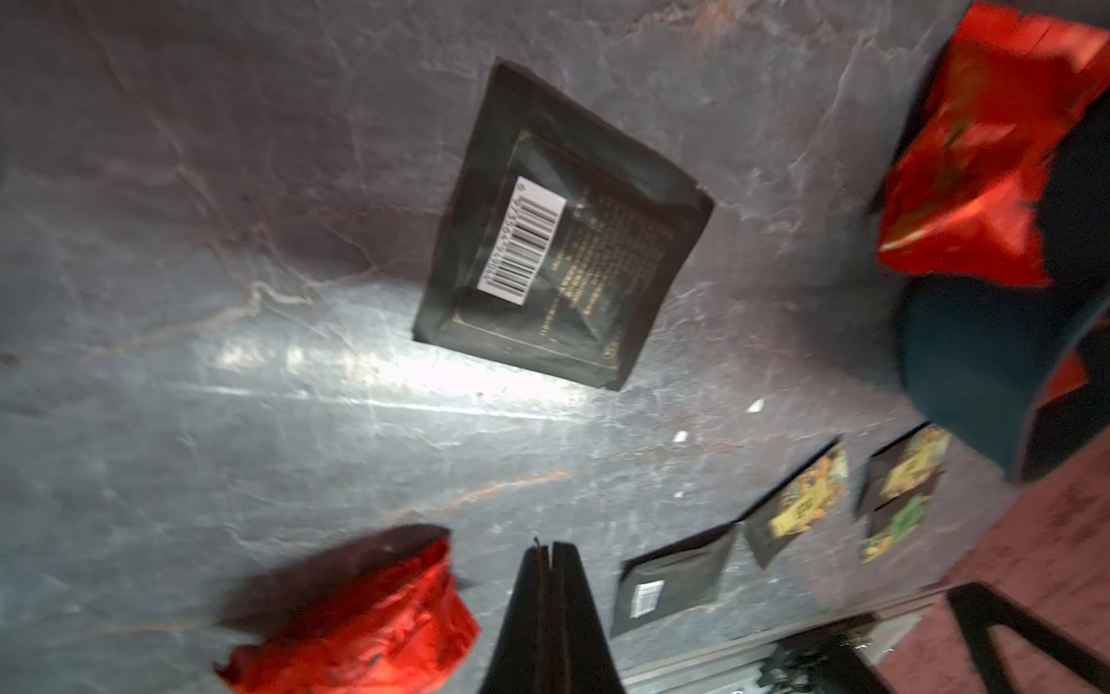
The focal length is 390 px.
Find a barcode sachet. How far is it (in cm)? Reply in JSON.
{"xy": [533, 213], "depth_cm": 12.3}
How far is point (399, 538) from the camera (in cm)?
16.4
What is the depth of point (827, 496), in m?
0.293
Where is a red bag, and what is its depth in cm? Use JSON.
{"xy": [391, 634], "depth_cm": 14.5}
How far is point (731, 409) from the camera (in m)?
0.206
